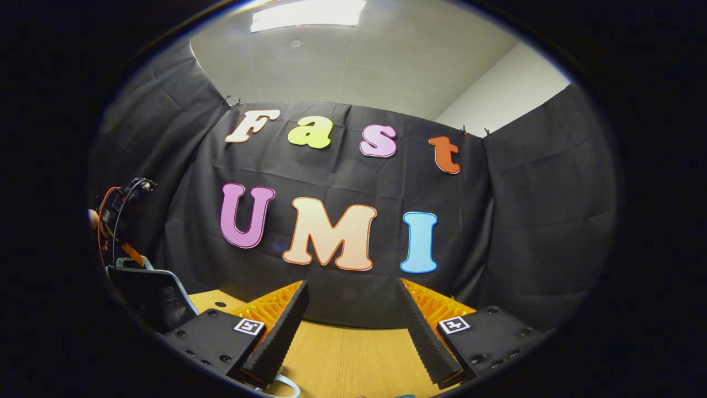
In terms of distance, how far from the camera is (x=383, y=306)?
2.091 feet

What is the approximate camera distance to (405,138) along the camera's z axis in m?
0.934

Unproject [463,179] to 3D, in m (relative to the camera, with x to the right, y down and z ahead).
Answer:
(0.638, -0.158, 0.881)

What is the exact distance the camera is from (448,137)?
96.9 centimetres

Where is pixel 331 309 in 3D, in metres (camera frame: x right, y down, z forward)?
(-0.086, 0.500, 0.617)

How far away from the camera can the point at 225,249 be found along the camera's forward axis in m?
0.609

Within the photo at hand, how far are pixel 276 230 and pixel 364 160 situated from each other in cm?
55.7

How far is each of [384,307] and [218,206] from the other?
0.909 metres

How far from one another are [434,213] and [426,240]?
0.517ft

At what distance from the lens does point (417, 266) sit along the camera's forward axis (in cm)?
70.9

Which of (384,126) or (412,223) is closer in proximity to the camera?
(412,223)

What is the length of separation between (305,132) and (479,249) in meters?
1.202

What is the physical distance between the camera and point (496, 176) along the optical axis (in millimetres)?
850

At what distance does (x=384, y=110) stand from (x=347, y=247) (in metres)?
0.968

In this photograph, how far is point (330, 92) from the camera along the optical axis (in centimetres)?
208.1

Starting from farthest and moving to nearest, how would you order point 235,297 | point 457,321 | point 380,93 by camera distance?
point 380,93 → point 235,297 → point 457,321

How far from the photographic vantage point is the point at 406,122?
0.979 meters

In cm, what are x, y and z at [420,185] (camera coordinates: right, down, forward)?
(33.8, -10.3, 84.4)

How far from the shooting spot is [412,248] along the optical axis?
735mm

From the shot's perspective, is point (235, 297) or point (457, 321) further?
point (235, 297)

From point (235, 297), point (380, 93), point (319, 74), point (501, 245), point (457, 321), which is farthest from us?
point (380, 93)

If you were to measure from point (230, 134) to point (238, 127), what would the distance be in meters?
0.076

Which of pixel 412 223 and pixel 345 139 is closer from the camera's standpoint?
pixel 412 223
